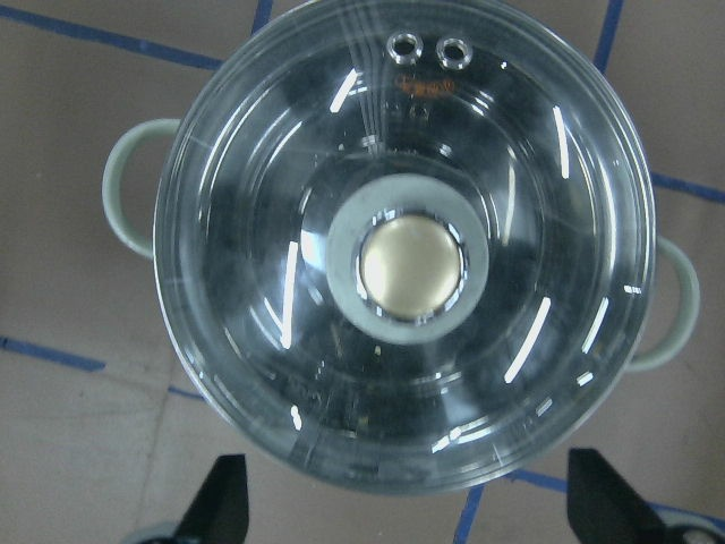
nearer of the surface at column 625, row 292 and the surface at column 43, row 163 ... The surface at column 625, row 292.
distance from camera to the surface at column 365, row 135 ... 32.6 cm.
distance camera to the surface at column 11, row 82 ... 38.3 cm.
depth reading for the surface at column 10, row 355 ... 40.5 cm.
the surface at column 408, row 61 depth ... 26.9 cm.
